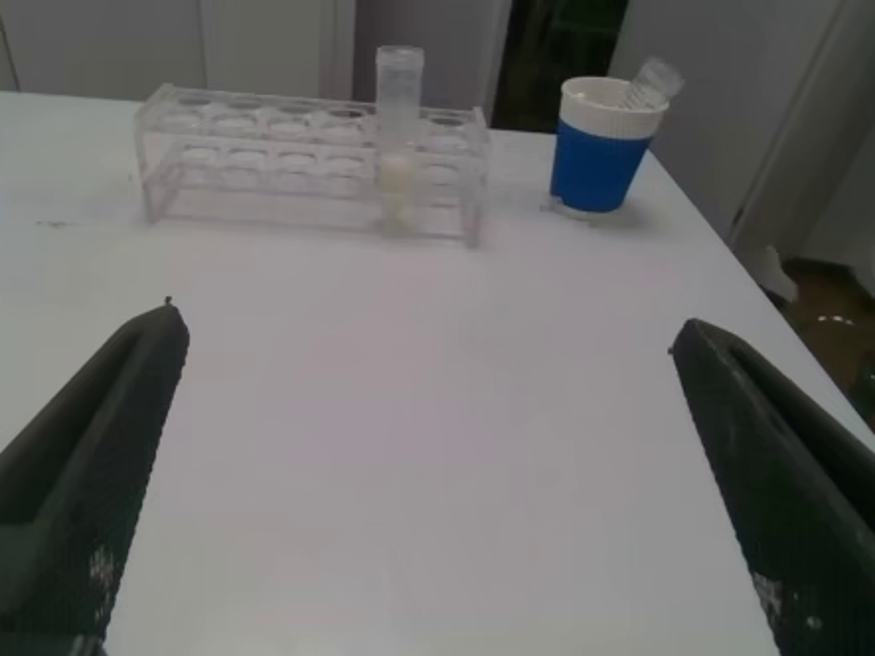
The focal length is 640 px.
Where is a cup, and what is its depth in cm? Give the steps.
Location: (603, 129)
Opposite edges: (600, 211), (616, 80)
Apparent span = √((616 - 600)² + (211 - 80)²) = 132 px
Real span ≈ 10.1 cm
Depth = focal length × real span / apparent span = 640 × 10.1 / 132 = 49.0 cm
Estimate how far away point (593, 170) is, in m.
0.48
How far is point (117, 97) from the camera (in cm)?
134.7
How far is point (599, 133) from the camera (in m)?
0.46
